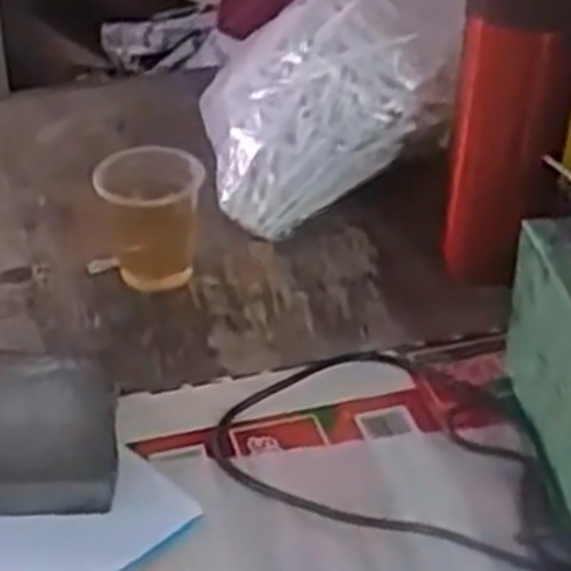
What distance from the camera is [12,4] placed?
152.4 cm

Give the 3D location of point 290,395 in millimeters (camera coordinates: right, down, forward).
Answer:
(3, 61, 570)

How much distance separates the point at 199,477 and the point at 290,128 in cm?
24.9

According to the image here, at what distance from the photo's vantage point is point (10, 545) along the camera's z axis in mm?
483

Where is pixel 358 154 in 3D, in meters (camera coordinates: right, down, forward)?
(0.046, -0.083, 0.664)

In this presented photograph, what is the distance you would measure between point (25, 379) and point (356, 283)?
225mm

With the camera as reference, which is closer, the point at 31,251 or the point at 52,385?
the point at 52,385

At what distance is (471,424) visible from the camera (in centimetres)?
54.3

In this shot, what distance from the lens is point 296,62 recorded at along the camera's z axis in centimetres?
65.5

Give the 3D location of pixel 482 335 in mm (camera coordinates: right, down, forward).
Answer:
(116, 30, 614)

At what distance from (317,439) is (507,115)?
219mm

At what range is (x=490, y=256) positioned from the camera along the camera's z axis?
0.64 metres

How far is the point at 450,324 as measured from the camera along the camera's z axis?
627 millimetres

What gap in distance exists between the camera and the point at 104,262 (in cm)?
66.7

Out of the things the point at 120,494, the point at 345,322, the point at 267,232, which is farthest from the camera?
the point at 267,232

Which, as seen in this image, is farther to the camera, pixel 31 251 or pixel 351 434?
pixel 31 251

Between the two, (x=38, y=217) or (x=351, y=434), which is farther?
(x=38, y=217)

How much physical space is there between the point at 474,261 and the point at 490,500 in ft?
0.61

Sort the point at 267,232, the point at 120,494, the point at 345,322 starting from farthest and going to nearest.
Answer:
the point at 267,232, the point at 345,322, the point at 120,494

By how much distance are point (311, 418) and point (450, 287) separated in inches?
5.94

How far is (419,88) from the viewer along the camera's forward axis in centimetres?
65.0

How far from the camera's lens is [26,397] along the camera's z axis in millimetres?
530

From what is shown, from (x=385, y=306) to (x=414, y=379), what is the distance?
7.4 centimetres
